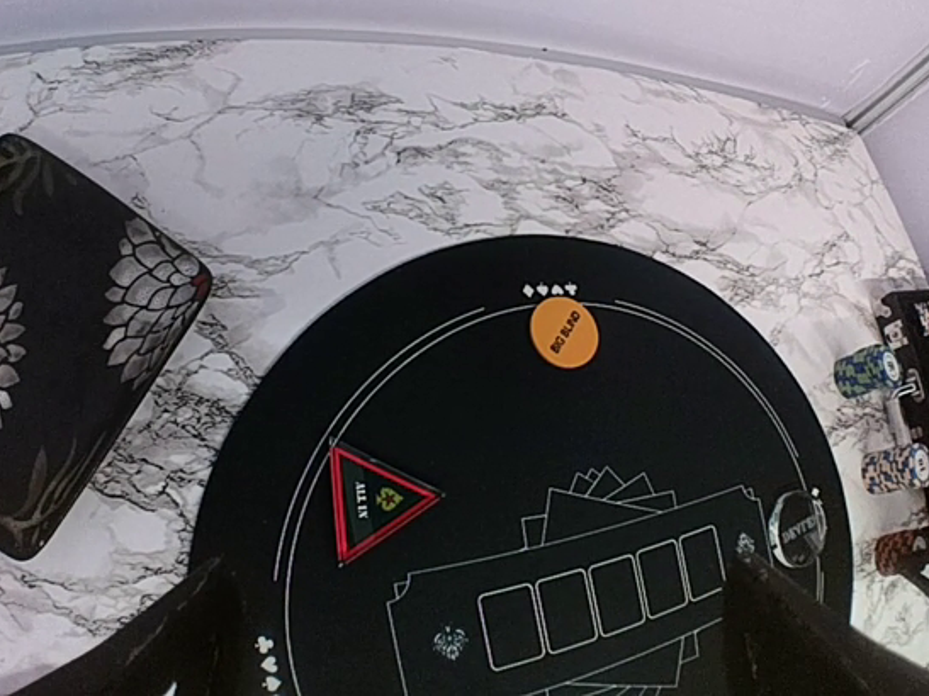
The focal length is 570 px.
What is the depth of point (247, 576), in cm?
25.3
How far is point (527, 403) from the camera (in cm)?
34.3
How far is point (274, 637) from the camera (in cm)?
24.5
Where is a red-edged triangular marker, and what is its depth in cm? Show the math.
Pixel: (376, 499)
Opposite edges: (333, 446), (394, 532)
Size in pixels = √((394 − 333)² + (532 − 446)²) = 105 px
True size ≈ 5.7 cm
Depth = focal length × true size / size in pixels = 570 × 5.7 / 105 = 30.9 cm
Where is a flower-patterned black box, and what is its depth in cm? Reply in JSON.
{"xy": [60, 301], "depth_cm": 26.6}
